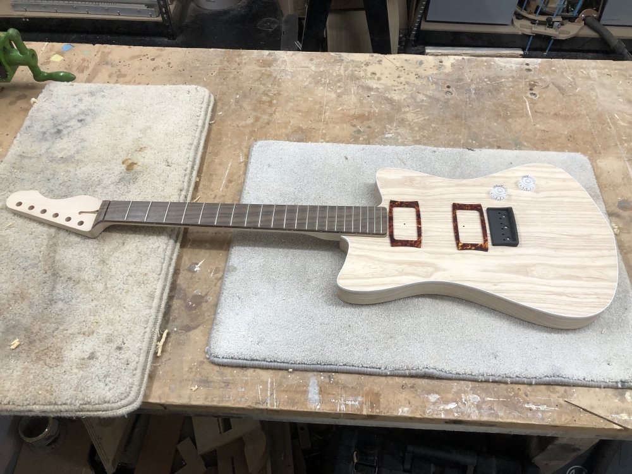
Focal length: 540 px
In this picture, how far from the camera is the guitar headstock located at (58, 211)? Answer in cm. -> About 88.7 centimeters from the camera.
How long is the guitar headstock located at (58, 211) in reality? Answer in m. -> Maybe 0.166 meters.
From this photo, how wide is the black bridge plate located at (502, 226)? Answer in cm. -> I'd put it at 4.3 centimeters.
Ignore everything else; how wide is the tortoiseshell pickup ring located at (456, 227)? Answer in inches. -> That'd be about 1.9 inches.
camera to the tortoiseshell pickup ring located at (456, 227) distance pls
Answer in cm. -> I'd say 84.3 centimeters.
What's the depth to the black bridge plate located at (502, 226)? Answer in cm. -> Somewhere near 84.0 centimeters.
